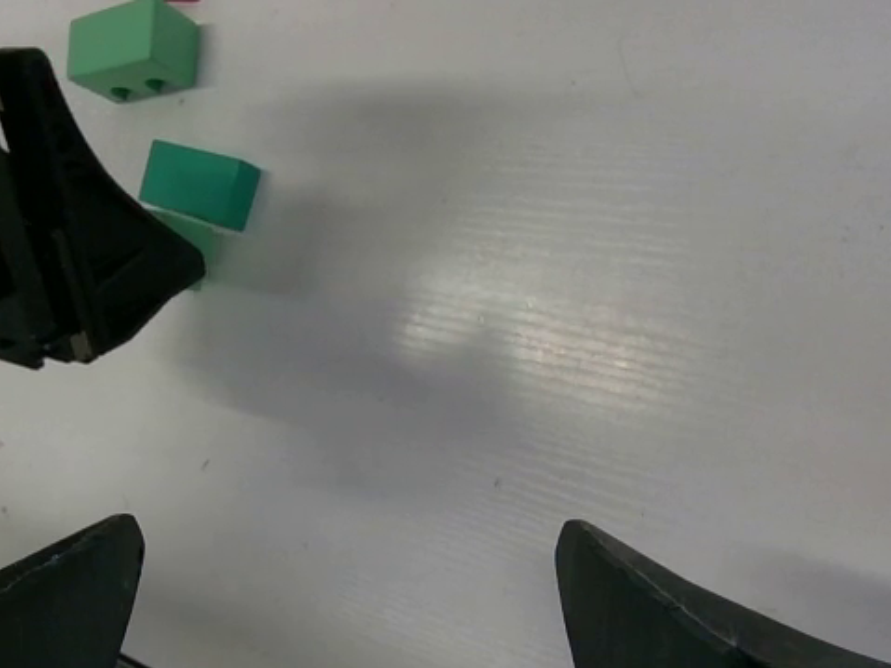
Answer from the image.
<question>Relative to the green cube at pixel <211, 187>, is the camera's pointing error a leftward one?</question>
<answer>No.</answer>
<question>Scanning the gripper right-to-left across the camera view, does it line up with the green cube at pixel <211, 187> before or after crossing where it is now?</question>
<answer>After.</answer>
